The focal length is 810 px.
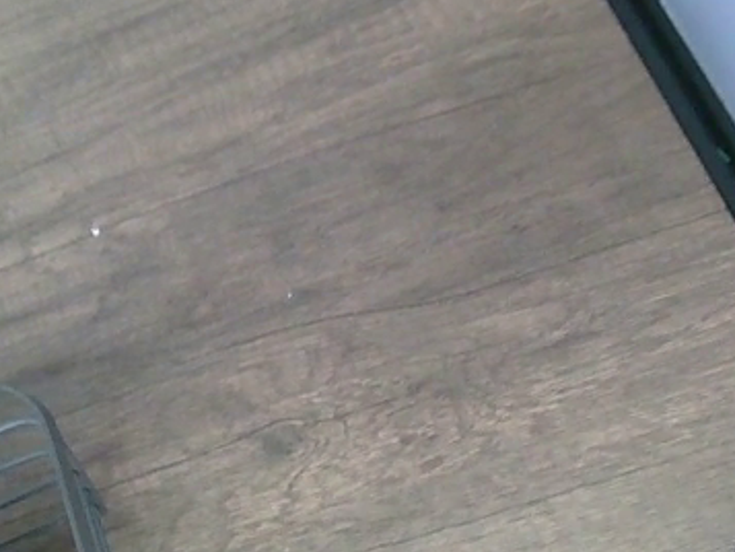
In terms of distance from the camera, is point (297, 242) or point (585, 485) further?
point (297, 242)

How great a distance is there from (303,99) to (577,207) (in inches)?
6.01

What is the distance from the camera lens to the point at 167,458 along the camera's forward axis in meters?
0.368

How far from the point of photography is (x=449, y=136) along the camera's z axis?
1.370 ft

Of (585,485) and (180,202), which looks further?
(180,202)

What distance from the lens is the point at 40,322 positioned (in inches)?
15.30

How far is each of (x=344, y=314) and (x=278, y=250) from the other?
0.153 feet

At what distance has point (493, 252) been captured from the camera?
398mm

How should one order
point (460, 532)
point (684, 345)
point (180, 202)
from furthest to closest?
1. point (180, 202)
2. point (684, 345)
3. point (460, 532)

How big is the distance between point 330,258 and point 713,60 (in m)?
0.258

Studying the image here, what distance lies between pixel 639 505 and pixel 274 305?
0.190 metres

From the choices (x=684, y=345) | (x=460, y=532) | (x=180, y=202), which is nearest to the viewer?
(x=460, y=532)

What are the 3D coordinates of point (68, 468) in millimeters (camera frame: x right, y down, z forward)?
(-101, 65, 270)

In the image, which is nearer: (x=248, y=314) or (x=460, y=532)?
(x=460, y=532)

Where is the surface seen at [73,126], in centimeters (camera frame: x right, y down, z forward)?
(-15.7, -7.9, 42.1)

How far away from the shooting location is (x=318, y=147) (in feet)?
1.367

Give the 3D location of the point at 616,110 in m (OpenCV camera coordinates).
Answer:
(0.130, -0.087, 0.422)

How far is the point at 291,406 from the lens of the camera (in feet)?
1.232

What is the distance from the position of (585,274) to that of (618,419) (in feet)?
0.231

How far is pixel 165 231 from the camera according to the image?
1.321ft

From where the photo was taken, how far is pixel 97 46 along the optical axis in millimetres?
437

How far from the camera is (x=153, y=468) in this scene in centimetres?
36.7

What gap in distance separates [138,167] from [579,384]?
245 mm
